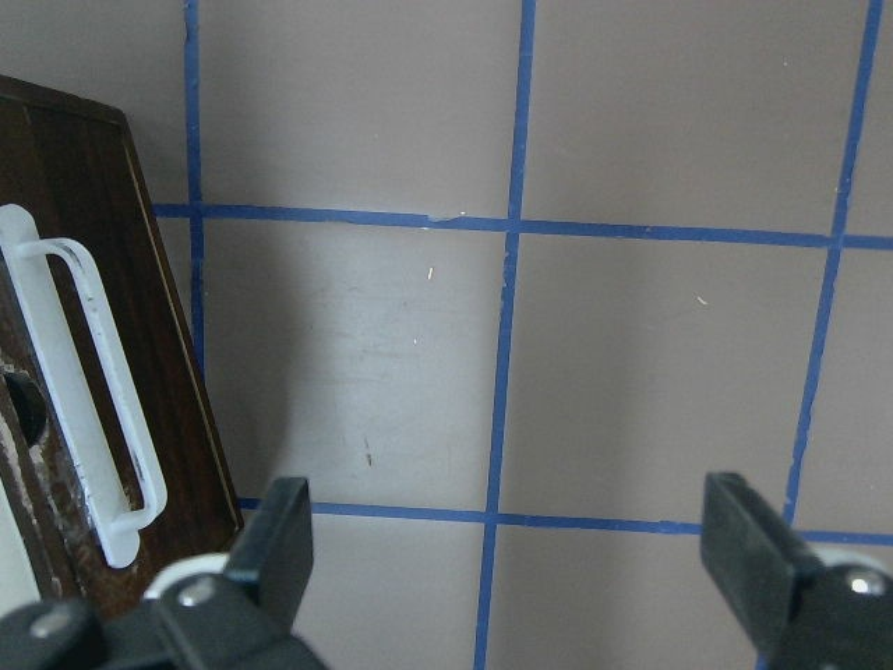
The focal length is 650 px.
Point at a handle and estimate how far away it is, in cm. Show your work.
Pixel: (116, 522)
Opposite edges: (42, 240), (139, 528)
Span in the image = √((139 - 42)² + (528 - 240)²) = 304 px
Actual span ≈ 16.2 cm
Distance from the camera = focal length × actual span / span in the image = 650 × 16.2 / 304 = 34.6 cm
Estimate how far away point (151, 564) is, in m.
0.398
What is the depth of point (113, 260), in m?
0.423
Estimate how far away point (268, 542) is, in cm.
11.6
